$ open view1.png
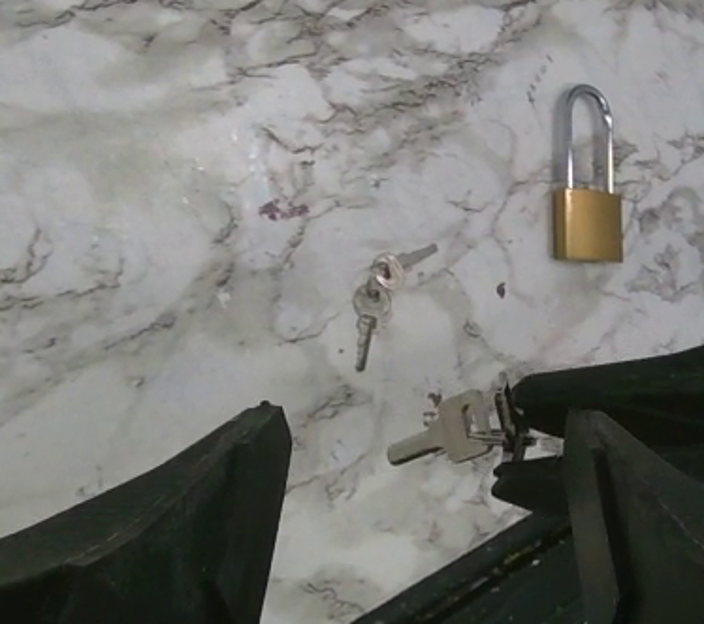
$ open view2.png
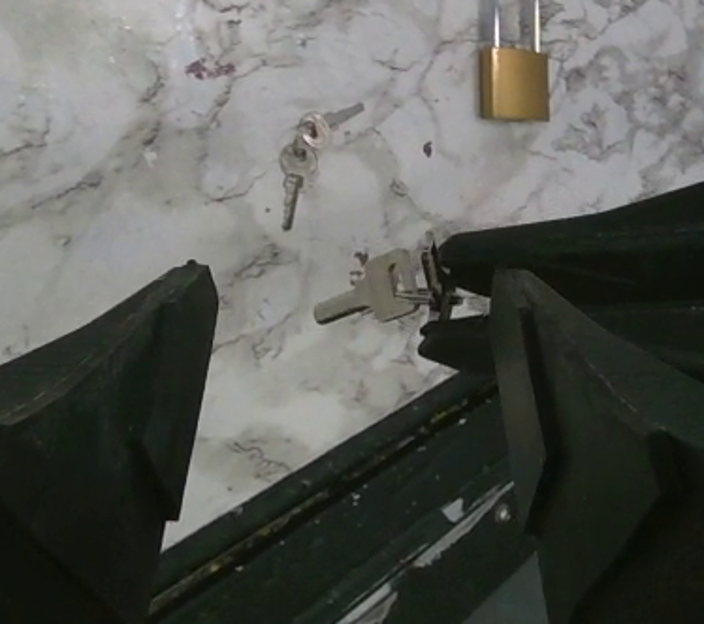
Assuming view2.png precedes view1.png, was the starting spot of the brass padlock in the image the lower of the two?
no
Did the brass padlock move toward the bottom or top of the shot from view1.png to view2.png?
top
